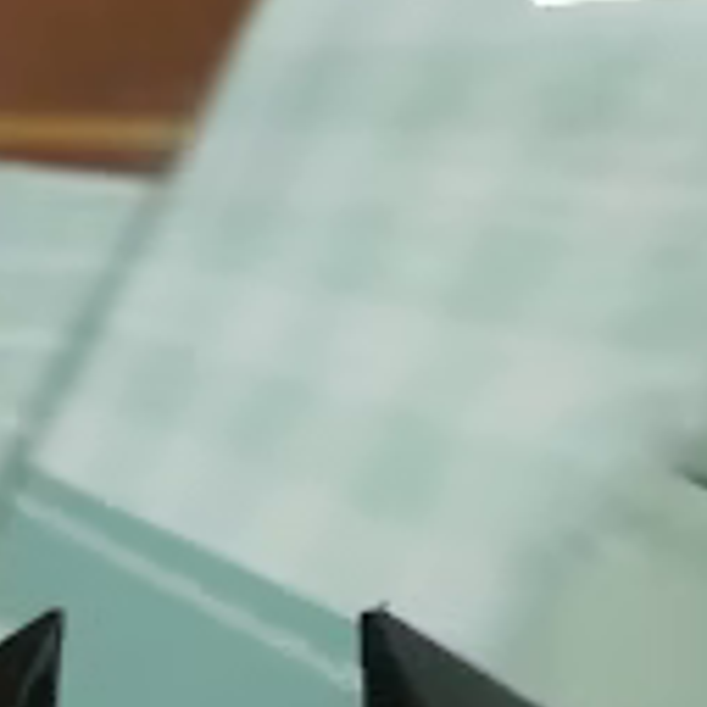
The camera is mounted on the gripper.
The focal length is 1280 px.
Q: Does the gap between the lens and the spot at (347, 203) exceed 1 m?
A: No
